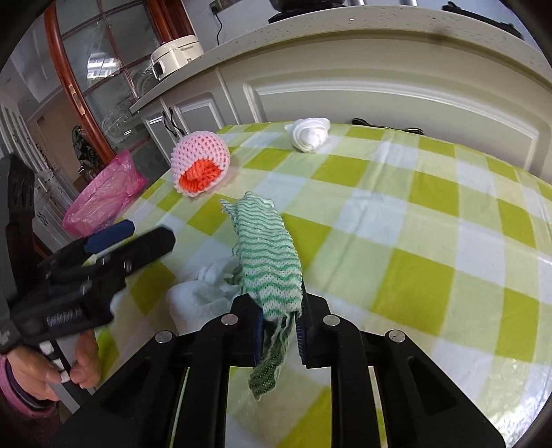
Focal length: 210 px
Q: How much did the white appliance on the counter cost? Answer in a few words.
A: Can't tell from the photo.
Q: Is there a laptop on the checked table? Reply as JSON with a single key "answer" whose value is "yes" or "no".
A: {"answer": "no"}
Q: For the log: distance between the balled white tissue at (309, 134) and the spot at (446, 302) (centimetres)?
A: 23.9
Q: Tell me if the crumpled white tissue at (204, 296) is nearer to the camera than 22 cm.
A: Yes
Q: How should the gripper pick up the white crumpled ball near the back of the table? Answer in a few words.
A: Pinch it gently from the sides.
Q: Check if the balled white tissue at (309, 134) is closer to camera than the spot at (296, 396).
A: No
